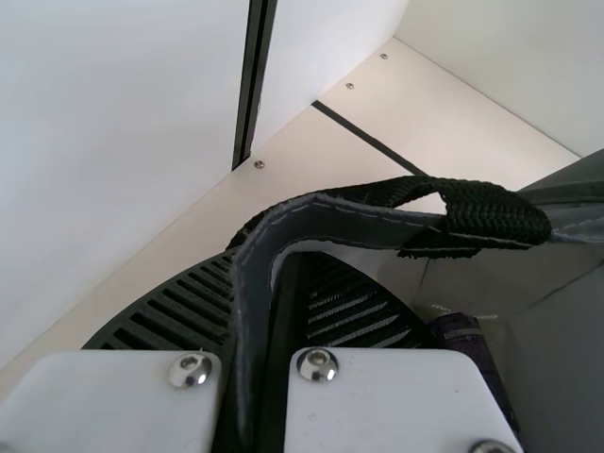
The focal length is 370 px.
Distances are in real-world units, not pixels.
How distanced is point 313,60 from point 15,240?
0.39 m

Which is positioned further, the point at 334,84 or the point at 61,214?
the point at 334,84

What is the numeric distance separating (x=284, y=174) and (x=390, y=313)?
0.42m

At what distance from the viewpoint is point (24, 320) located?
30.4 centimetres

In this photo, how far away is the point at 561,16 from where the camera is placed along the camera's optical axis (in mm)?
567

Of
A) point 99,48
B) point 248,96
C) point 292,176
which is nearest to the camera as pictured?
point 99,48

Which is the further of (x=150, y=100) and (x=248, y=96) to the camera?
(x=248, y=96)

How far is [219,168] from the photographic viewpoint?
44.9 cm

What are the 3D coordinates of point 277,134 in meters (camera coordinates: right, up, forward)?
(-0.035, 0.124, 0.532)

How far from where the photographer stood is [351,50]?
58.1 cm

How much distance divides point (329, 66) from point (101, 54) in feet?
1.28

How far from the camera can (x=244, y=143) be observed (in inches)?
18.41

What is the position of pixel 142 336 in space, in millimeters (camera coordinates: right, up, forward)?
(-36, -26, 82)

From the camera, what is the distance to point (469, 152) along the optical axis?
620mm

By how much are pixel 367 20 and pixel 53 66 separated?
487 mm

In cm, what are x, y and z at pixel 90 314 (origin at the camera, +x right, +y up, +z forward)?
(-20.7, -9.2, 35.7)

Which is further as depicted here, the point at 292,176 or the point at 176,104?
the point at 292,176

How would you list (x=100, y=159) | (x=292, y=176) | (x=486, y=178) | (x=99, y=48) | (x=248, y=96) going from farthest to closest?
(x=486, y=178), (x=292, y=176), (x=248, y=96), (x=100, y=159), (x=99, y=48)

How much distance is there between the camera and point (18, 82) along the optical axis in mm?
184

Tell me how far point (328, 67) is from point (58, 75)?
415mm

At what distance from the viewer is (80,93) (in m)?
0.22

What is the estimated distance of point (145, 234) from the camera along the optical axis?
1.283 feet

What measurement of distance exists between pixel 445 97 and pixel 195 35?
54.0cm
